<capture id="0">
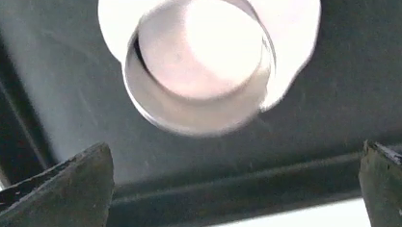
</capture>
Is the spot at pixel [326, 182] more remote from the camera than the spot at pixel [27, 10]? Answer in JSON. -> {"answer": true}
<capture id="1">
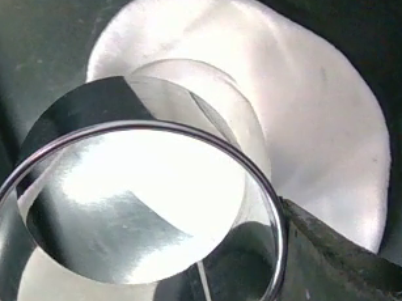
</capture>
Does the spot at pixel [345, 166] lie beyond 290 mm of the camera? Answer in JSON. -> {"answer": false}
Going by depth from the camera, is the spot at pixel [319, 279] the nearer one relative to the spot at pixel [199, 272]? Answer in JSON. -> {"answer": true}
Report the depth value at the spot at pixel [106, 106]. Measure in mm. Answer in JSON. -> {"answer_mm": 121}
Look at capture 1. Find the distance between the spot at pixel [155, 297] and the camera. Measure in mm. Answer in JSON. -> {"answer_mm": 154}
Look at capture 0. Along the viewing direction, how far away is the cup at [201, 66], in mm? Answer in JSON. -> {"answer_mm": 223}
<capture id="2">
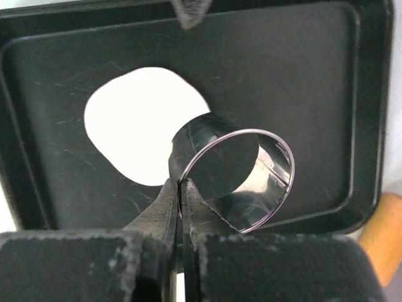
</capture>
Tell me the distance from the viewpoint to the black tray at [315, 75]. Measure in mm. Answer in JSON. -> {"answer_mm": 265}
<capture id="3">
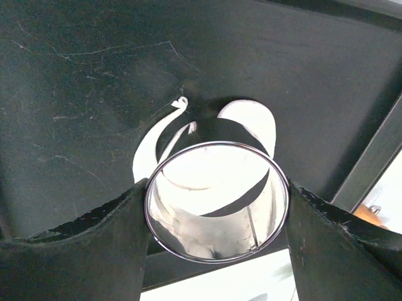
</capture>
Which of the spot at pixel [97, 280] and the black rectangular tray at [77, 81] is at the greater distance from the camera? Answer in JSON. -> {"answer": "black rectangular tray at [77, 81]"}
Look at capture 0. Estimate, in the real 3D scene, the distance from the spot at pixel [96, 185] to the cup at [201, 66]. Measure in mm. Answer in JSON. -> {"answer_mm": 107}
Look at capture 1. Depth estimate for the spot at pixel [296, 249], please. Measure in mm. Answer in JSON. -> {"answer_mm": 126}
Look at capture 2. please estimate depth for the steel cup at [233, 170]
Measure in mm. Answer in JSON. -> {"answer_mm": 270}
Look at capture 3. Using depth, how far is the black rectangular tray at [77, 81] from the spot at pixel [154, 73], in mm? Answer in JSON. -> {"answer_mm": 37}
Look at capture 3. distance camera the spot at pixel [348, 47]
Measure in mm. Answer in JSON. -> {"answer_mm": 181}
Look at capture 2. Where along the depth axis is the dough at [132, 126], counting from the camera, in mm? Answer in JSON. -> {"answer_mm": 233}
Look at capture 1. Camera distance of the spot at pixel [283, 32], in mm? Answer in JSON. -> {"answer_mm": 149}
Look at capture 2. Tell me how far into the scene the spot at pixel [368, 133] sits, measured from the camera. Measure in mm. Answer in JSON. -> {"answer_mm": 275}
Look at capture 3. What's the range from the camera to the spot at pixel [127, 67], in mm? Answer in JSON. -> {"answer_mm": 137}
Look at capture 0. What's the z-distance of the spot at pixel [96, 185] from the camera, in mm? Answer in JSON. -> {"answer_mm": 133}
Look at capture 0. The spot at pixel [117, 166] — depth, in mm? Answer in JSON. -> {"answer_mm": 263}
